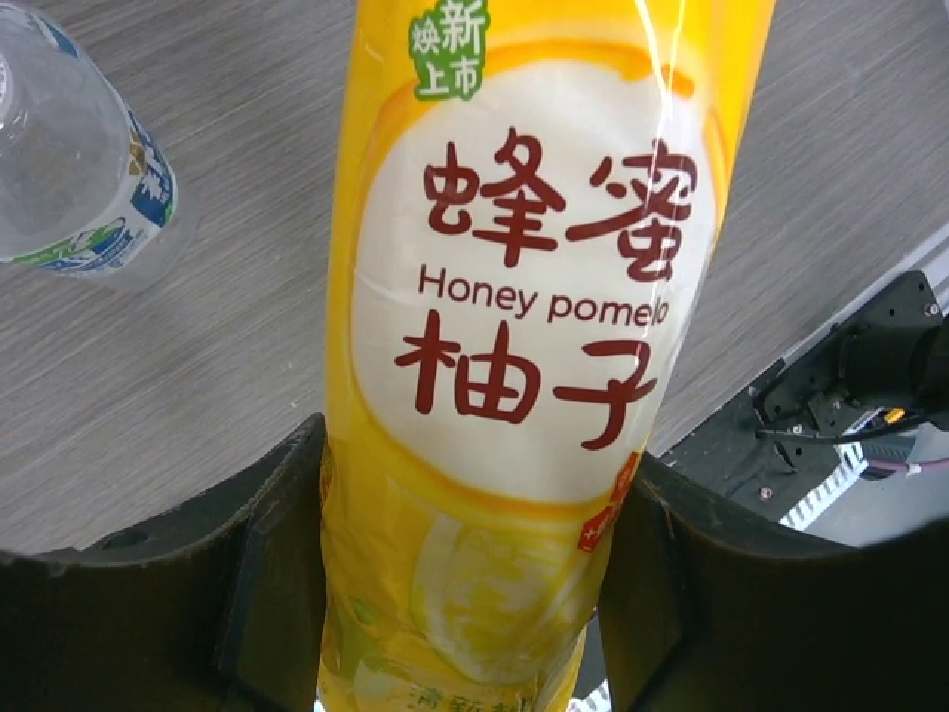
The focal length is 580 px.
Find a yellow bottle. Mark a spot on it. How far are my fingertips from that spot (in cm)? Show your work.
Where the fingertips would meet: at (462, 430), depth ~ 14.9 cm
Yellow bottle: at (539, 149), depth ~ 6.4 cm
Ahead = object depth - fingertip depth = 6.4 - 14.9 = -8.5 cm
Right of the fingertips ~ 1.0 cm
Down from the fingertips ~ -4.1 cm
Straight-line distance = sqrt(ahead**2 + right**2 + down**2) = sqrt((-8.5)**2 + 1.0**2 + (-4.1)**2) = 9.5 cm
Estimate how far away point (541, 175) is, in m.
0.065
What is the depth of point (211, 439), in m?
0.327
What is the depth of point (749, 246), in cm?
44.1
